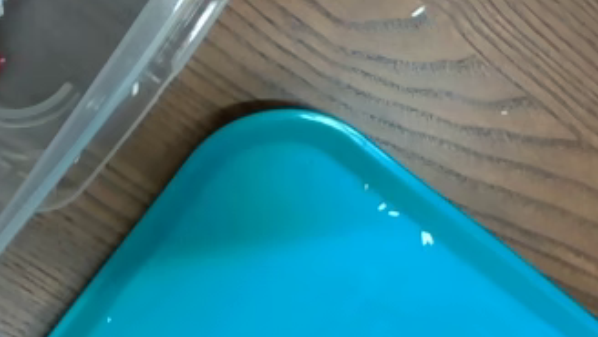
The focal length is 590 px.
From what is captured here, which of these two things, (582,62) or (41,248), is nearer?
(41,248)

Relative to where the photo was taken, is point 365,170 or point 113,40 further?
point 365,170

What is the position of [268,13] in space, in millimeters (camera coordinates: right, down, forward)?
(-12, -63, 238)

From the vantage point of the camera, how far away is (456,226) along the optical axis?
0.843 ft

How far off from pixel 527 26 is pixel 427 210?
9.1 centimetres

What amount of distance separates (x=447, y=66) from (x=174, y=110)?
117mm

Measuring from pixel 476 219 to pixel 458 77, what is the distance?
65mm

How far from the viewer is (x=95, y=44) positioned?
227mm

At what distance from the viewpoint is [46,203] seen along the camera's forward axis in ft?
0.776

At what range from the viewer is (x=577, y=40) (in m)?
0.260

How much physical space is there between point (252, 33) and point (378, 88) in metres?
0.057

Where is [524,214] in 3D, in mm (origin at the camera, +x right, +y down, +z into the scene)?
(103, 21, 271)

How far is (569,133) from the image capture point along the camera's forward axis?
0.268 metres

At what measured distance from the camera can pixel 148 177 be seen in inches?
9.54

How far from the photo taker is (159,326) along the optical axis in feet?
0.831

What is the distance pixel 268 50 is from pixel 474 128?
0.096 meters

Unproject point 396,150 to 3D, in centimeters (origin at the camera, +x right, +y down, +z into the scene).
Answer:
(4.2, -0.8, 25.6)

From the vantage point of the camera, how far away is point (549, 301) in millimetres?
271

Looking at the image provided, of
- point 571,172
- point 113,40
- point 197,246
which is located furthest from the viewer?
point 571,172

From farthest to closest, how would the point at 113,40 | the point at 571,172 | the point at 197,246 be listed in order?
the point at 571,172 > the point at 197,246 > the point at 113,40

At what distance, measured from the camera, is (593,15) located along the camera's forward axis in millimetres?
259

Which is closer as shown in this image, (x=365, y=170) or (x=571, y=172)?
(x=365, y=170)

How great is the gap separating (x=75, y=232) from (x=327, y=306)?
0.112m
